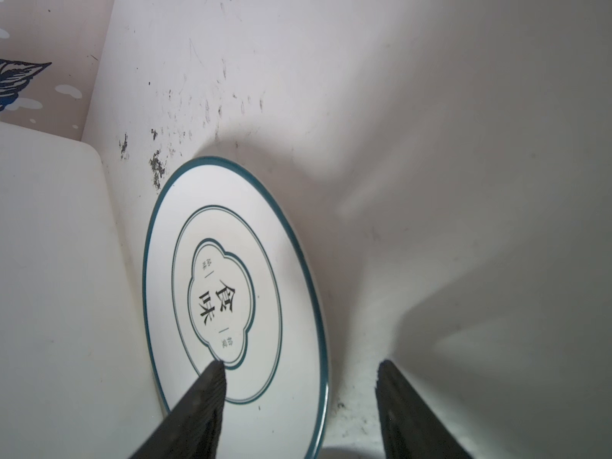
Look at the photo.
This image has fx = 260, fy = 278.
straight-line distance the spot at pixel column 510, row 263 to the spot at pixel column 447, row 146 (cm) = 4
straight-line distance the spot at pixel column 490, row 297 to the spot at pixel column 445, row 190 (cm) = 3
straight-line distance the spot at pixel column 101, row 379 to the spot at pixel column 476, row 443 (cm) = 26
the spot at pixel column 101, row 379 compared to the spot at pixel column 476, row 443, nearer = spot at pixel column 476, row 443
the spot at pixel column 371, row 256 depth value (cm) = 11
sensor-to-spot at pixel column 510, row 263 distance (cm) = 8
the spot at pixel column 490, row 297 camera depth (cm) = 8
